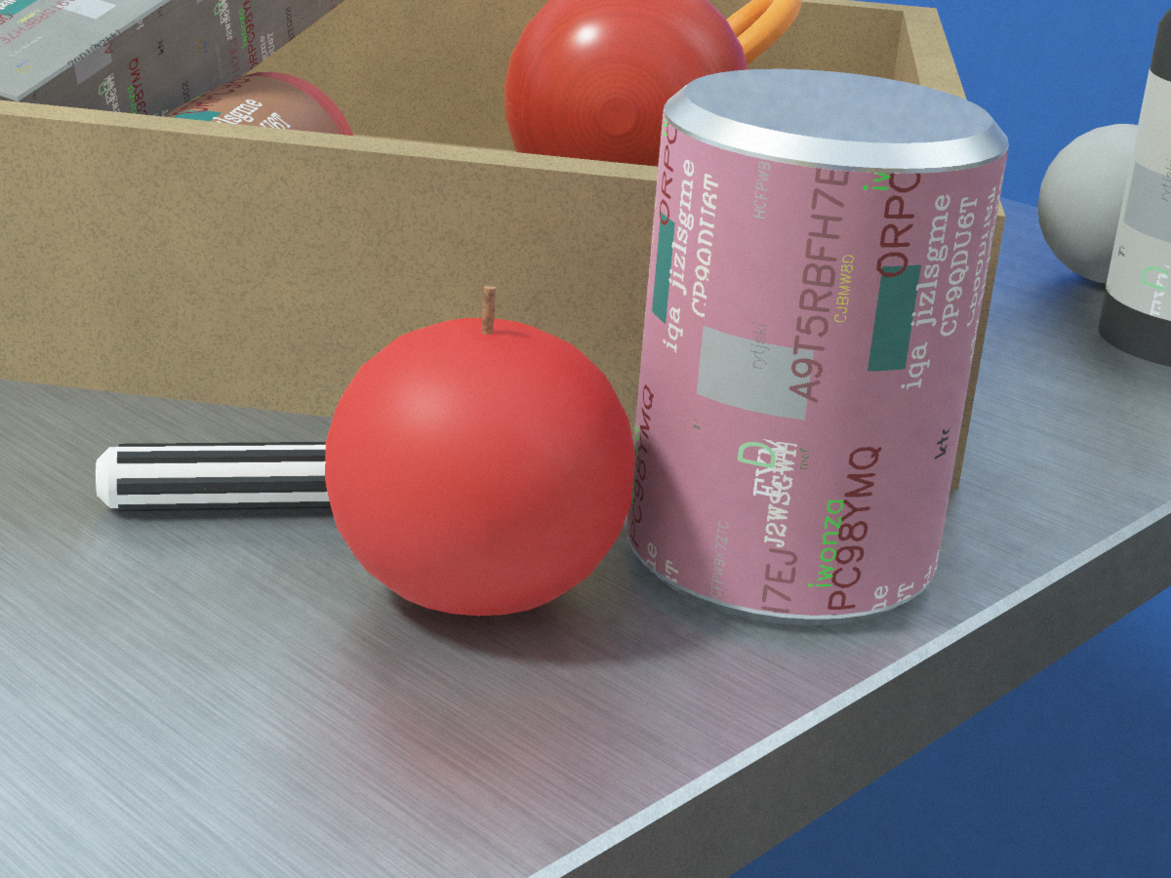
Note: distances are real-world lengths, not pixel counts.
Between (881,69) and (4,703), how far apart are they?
18.72 inches

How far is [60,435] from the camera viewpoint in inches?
17.95

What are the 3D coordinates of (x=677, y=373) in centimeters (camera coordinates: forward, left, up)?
(38.0, -2.0, 1.4)

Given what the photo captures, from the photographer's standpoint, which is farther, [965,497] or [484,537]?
[965,497]

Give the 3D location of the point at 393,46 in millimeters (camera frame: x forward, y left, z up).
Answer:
(727, 79, 163)

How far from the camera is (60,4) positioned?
1.681ft

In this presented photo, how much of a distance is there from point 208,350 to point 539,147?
11.4 cm

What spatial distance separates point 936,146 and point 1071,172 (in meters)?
0.28

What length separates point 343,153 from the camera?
449mm

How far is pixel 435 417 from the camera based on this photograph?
35.3cm

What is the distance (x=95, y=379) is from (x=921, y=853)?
91.8 centimetres

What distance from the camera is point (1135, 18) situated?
992 millimetres

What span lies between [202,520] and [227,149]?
0.10 m

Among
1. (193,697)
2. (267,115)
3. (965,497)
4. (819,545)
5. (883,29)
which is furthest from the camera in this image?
(883,29)

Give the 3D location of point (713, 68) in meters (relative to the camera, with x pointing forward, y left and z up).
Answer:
(0.503, -0.037, 0.106)

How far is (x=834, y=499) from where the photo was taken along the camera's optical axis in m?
0.38

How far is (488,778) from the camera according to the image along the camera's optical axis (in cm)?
33.0

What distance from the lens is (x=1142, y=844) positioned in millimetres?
1128

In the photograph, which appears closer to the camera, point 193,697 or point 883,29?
point 193,697

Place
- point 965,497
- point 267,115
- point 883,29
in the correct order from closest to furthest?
point 965,497, point 267,115, point 883,29

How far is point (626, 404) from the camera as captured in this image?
1.530ft

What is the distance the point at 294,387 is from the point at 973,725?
0.83 metres
